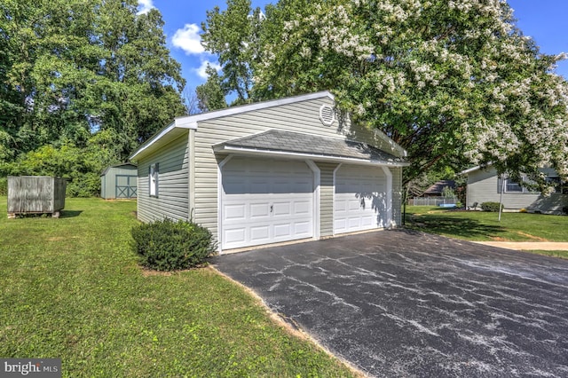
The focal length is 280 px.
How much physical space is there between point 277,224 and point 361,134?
16.5 feet

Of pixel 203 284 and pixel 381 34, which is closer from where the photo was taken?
pixel 203 284

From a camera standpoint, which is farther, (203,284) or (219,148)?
(219,148)

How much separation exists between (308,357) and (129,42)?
37.0 meters

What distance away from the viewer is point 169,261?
5.57m

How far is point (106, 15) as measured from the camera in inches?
1088

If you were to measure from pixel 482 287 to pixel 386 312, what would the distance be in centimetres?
239

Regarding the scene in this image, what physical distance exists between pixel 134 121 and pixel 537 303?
31721 mm

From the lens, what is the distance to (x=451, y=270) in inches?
239

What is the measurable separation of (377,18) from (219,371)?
39.8 feet

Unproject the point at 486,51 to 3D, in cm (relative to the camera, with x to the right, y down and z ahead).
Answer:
(693, -468, 964)

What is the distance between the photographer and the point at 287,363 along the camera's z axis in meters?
2.81

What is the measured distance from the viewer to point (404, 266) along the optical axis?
6289mm

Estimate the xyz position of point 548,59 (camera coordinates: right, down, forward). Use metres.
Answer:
(9.14, -4.45, 9.73)

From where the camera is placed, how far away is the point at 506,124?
873cm

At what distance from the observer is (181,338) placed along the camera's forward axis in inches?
125

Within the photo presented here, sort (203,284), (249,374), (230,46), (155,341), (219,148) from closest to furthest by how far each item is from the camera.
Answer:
1. (249,374)
2. (155,341)
3. (203,284)
4. (219,148)
5. (230,46)

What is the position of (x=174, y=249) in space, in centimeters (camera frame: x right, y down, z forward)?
(-218, 121, 562)

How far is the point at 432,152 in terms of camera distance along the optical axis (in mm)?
10695

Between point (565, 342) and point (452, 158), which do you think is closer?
point (565, 342)

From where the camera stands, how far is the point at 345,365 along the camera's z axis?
2.82m

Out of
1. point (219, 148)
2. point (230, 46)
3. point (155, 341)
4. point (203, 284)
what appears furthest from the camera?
point (230, 46)

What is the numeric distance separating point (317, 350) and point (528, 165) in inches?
421
